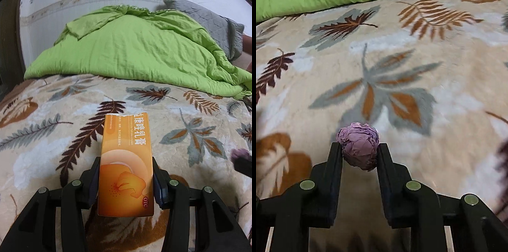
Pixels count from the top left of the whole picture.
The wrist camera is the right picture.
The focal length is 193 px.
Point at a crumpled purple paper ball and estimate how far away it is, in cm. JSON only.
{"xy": [359, 145], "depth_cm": 11.2}
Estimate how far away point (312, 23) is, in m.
0.410
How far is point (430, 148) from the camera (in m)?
0.165
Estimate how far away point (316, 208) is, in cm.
6.6
